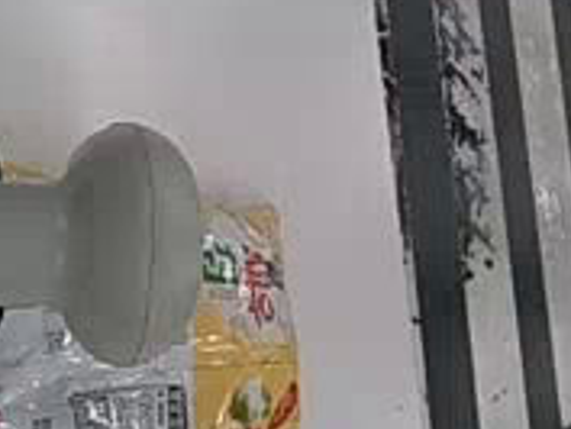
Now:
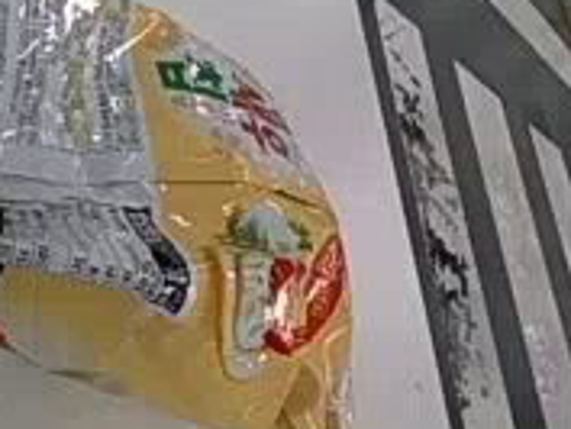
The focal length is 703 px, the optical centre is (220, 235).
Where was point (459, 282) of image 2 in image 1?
[476, 157]
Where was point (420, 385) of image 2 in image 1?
[399, 407]
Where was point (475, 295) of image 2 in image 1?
[491, 169]
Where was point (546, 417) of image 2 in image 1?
[546, 282]
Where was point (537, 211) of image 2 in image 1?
[566, 73]
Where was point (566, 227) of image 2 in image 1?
out of view
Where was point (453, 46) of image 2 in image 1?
out of view
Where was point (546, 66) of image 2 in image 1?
out of view
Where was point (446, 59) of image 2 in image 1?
out of view
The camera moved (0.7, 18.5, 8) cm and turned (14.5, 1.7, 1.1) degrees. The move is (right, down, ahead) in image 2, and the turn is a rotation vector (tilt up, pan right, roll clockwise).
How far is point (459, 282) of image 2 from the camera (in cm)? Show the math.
Same point in image 1: (476, 157)
Lens distortion: small
Corrected for the turn = (476, 157) rotated by (-14.5, -1.7, -1.1) degrees = (453, 331)
Disparity in y = 331 − 282 = 49 px
Pixels from centre = 331 − 235 = 96 px
Depth = (focal length × move down − pixels from centre × move ahead) ÷ disparity = (703 × 18.5 − 96 × 8) ÷ 49 = (13005.5 − 768) ÷ 49 = 12237.5 ÷ 49 = 249.7 cm
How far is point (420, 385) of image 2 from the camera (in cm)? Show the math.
Same point in image 1: (399, 407)
Lens distortion: small
Corrected for the turn = (399, 407) rotated by (-14.5, -1.7, -1.1) degrees = (399, 607)
Disparity in y = 607 − 385 = 222 px
Pixels from centre = 607 − 235 = 372 px
Depth = (focal length × move down − pixels from centre × move ahead) ÷ disparity = (703 × 18.5 − 372 × 8) ÷ 222 = (13005.5 − 2976) ÷ 222 = 10029.5 ÷ 222 = 45.2 cm
